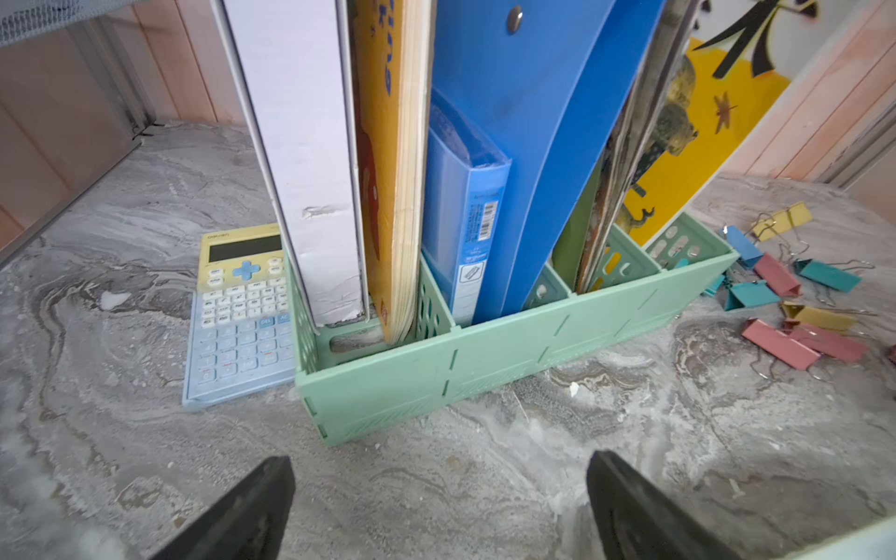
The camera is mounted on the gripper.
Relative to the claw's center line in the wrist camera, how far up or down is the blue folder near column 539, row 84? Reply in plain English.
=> 0.098 metres up relative to the gripper axis.
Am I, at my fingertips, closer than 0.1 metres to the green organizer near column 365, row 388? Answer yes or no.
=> Yes
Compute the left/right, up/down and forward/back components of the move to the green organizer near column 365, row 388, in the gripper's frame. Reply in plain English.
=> The gripper should go 0.039 metres left, 0.032 metres down and 0.063 metres forward.
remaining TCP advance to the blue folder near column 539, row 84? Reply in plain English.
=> 0.070 metres from the fingertips.
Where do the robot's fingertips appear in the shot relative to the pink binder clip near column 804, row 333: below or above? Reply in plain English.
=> In the shot, the robot's fingertips are below the pink binder clip near column 804, row 333.
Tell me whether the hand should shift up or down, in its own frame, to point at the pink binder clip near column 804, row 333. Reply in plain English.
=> You'd move down.
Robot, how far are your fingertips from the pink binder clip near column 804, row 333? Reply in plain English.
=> The gap is 0.411 metres.
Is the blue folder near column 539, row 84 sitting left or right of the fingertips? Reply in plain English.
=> Should be right.
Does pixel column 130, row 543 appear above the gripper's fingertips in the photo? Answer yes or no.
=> No.
